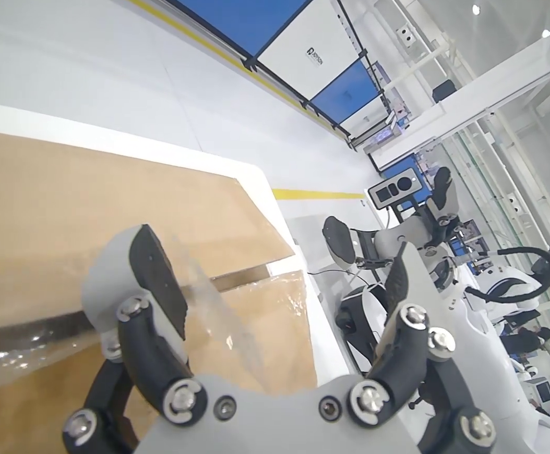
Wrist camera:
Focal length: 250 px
the spot at pixel (438,20) z distance from camera = 6.48m
farthest of the spot at pixel (522,135) and the spot at pixel (91,119) = the spot at pixel (522,135)
nearer item, the spot at pixel (311,213) vs the spot at pixel (519,181) = the spot at pixel (311,213)
the spot at pixel (519,181) to the spot at pixel (311,213) straight line = 8.01m
